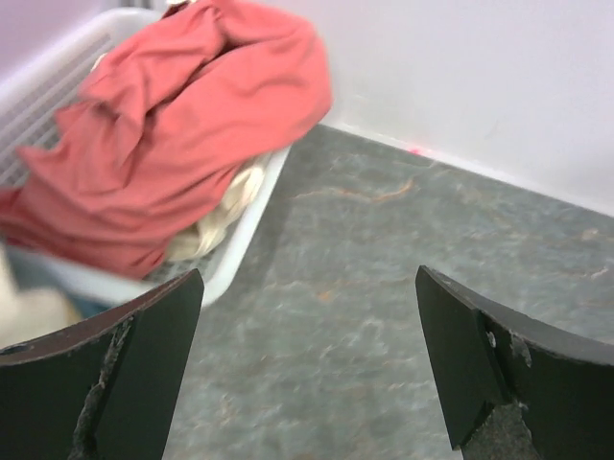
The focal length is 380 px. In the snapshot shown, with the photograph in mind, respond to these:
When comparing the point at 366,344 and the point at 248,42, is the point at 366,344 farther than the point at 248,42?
Yes

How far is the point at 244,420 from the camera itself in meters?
0.31

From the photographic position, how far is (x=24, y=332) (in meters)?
0.19

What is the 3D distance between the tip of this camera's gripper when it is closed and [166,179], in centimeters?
21.1

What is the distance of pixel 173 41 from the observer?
0.33 meters

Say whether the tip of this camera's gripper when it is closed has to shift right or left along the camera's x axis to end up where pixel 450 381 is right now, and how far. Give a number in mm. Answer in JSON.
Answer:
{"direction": "right", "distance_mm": 43}

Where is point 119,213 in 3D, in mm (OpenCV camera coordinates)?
(-164, -16, 317)

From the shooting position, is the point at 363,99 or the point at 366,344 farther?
the point at 363,99

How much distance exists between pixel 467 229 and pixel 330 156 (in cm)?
20.3

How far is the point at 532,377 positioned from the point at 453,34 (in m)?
0.45

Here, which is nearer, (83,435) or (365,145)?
(83,435)

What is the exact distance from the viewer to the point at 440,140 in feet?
1.77

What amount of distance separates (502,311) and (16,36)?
1.490 feet

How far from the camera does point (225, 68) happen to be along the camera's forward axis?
0.32 meters

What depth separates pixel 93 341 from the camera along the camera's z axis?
3.11 inches

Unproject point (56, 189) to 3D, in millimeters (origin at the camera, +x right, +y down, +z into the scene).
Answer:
(-217, -36, 314)

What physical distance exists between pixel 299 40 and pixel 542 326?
12.40 inches

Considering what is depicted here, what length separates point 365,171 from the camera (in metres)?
0.51

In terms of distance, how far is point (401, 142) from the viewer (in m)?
0.55

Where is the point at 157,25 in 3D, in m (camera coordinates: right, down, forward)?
(-0.146, -0.195, 0.351)

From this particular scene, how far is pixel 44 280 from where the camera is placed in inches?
9.02

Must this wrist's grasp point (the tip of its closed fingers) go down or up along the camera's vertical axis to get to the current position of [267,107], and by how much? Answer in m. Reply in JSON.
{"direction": "up", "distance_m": 0.125}

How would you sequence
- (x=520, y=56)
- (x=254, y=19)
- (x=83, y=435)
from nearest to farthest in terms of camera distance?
(x=83, y=435), (x=254, y=19), (x=520, y=56)

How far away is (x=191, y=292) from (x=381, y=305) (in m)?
0.29

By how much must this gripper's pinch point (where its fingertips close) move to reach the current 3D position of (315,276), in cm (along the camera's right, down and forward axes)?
(0.4, 2.9, 25.3)

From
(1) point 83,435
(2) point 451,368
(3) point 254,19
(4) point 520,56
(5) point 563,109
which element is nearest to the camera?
(1) point 83,435

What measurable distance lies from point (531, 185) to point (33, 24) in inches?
25.16
